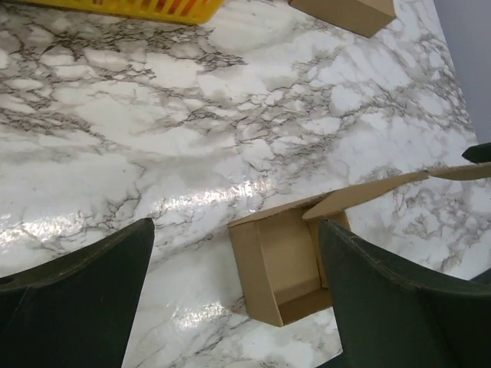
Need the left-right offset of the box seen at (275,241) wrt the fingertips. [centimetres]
Approximately 3.8 cm right.
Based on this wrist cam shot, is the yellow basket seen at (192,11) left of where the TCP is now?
yes
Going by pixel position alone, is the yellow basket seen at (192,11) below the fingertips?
No.
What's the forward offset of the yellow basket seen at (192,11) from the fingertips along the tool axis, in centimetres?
Estimated 27.1 cm.
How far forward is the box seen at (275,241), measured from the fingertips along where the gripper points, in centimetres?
9.4 cm or so.
